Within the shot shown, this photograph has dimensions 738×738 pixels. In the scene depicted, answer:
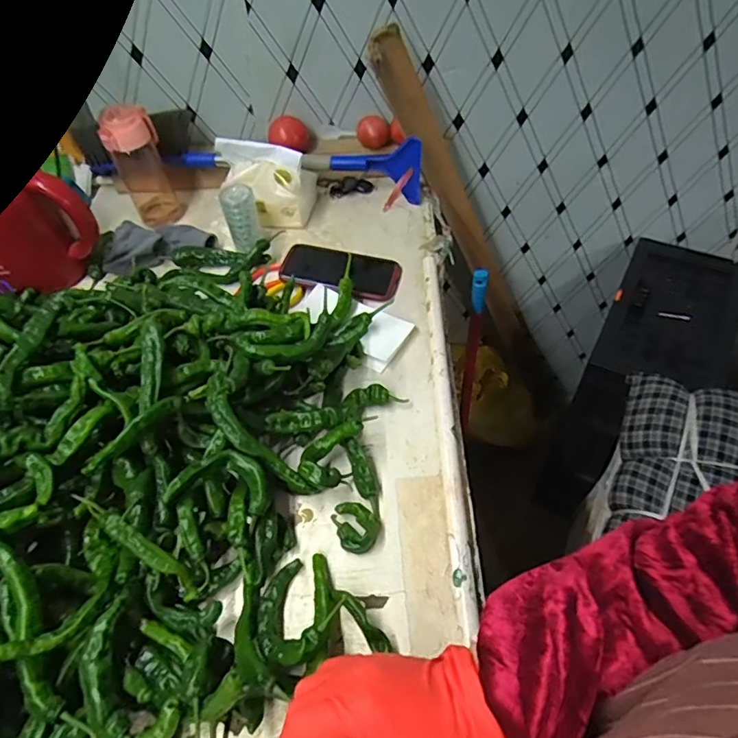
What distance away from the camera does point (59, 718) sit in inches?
16.33

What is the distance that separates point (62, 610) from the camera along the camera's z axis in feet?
1.616

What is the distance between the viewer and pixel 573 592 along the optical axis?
0.326 m

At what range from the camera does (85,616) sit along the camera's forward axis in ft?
1.477

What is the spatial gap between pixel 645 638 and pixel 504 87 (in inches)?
37.72

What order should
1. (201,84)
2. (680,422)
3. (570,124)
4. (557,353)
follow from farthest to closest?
(557,353)
(570,124)
(201,84)
(680,422)

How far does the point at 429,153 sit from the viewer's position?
0.930 metres

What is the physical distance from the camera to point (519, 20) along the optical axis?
2.944ft

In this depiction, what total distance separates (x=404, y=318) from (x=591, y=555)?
0.452 metres

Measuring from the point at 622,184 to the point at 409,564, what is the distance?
3.412 feet

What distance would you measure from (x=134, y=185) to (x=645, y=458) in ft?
3.133

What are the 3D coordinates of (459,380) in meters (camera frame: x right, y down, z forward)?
(0.235, 0.029, 1.375)

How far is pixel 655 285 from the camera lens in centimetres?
111.5

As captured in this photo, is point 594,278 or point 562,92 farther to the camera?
point 594,278

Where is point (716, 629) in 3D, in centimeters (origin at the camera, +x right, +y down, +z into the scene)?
(19.2, 14.4, 29.3)

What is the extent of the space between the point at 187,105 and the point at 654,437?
99.2 cm

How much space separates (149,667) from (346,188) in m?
0.767

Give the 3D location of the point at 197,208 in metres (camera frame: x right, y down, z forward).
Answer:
(-0.316, -0.294, 0.972)

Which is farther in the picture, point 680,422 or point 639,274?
point 639,274

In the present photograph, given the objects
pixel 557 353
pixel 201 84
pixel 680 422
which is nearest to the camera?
pixel 680 422

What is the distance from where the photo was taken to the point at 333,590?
51.2 centimetres

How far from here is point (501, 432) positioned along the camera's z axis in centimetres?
137.8

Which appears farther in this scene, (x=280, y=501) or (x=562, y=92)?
(x=562, y=92)
